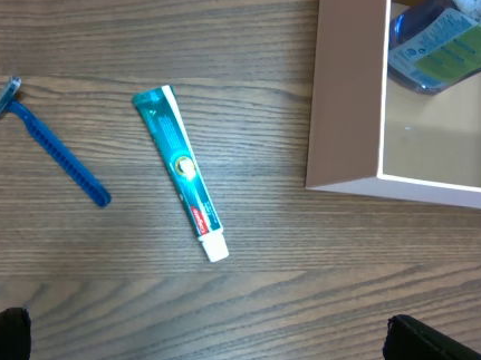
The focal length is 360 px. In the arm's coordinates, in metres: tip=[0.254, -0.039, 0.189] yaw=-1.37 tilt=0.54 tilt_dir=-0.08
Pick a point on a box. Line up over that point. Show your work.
Box: at (460, 147)
Going straight down, the gripper lands at: (167, 256)
Error right in the image ≈ 0.271 m
Error up in the image ≈ 0.099 m
Image right, in the arm's axes = (cos(yaw), sin(yaw)) = (cos(-1.37), sin(-1.37)) = (0.199, -0.980)
Image up, in the arm's axes = (-sin(yaw), cos(yaw)) = (0.980, 0.199)
Move = error right * image right + error up * image up = 0.271 * (0.199, -0.980) + 0.099 * (0.980, 0.199) = (0.151, -0.246) m
New position = tip + move = (0.254, -0.039) + (0.151, -0.246) = (0.405, -0.285) m
Distance to move = sqrt(0.151^2 + (-0.246)^2) = 0.289 m
Lined up before the move (within 0.02 m)? 0.289 >= 0.02, so no
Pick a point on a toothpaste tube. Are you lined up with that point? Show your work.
Toothpaste tube: at (155, 101)
Going straight down, the gripper lands at: (167, 256)
Error right in the image ≈ -0.012 m
Error up in the image ≈ 0.122 m
Image right, in the arm's axes = (cos(yaw), sin(yaw)) = (cos(-1.37), sin(-1.37)) = (0.199, -0.980)
Image up, in the arm's axes = (-sin(yaw), cos(yaw)) = (0.980, 0.199)
Move = error right * image right + error up * image up = -0.012 * (0.199, -0.980) + 0.122 * (0.980, 0.199) = (0.117, 0.036) m
New position = tip + move = (0.254, -0.039) + (0.117, 0.036) = (0.371, -0.003) m
Distance to move = sqrt(0.117^2 + 0.036^2) = 0.122 m
Lined up (within 0.02 m)? 0.122 >= 0.02, so no
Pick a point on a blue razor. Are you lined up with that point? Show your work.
Blue razor: at (6, 103)
Going straight down, the gripper lands at: (167, 256)
Error right in the image ≈ -0.122 m
Error up in the image ≈ 0.114 m
Image right, in the arm's axes = (cos(yaw), sin(yaw)) = (cos(-1.37), sin(-1.37)) = (0.199, -0.980)
Image up, in the arm's axes = (-sin(yaw), cos(yaw)) = (0.980, 0.199)
Move = error right * image right + error up * image up = -0.122 * (0.199, -0.980) + 0.114 * (0.980, 0.199) = (0.087, 0.142) m
New position = tip + move = (0.254, -0.039) + (0.087, 0.142) = (0.341, 0.103) m
Distance to move = sqrt(0.087^2 + 0.142^2) = 0.167 m
Lined up (within 0.02 m)? 0.167 >= 0.02, so no
